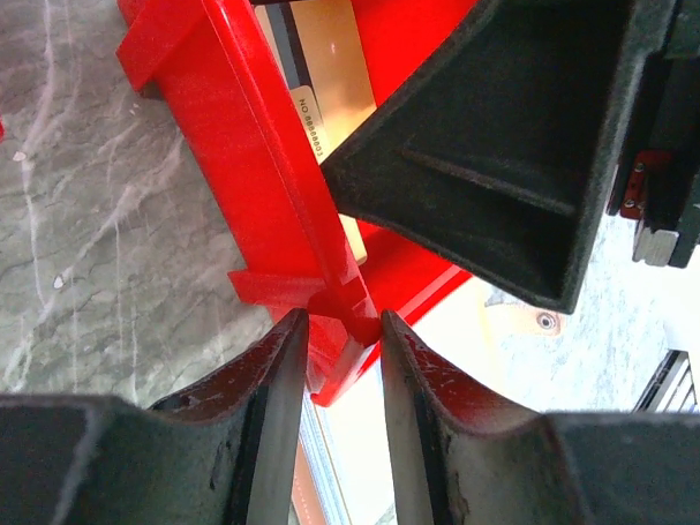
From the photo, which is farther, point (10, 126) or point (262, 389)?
point (10, 126)

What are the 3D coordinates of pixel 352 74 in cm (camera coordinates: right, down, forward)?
(0.1, -8.7, 20.9)

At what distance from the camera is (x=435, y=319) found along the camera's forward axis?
25.5 centimetres

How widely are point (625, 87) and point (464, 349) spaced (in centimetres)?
21.6

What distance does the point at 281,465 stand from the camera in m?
0.102

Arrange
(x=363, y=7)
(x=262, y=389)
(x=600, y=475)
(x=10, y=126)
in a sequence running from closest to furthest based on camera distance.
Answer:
(x=600, y=475), (x=262, y=389), (x=10, y=126), (x=363, y=7)

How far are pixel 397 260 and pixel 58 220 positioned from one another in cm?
13.9

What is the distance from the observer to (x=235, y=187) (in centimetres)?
16.3

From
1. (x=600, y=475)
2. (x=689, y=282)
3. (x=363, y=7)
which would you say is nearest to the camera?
(x=600, y=475)

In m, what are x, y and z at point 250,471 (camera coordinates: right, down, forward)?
(-0.017, 0.035, 0.076)

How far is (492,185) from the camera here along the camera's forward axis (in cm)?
9.8

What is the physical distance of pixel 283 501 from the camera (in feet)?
0.338

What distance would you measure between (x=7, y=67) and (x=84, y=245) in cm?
6.1

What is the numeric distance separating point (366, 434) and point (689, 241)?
0.543ft

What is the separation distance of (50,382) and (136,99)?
0.344ft

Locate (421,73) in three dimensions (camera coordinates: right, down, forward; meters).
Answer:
(0.016, -0.041, 0.098)

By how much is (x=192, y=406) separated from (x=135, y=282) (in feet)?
0.355

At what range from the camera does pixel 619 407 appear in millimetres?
439

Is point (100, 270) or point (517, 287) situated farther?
point (100, 270)

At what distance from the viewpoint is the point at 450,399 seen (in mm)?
80

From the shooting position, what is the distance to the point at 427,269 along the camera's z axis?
0.207 meters

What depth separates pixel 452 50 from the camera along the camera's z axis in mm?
90
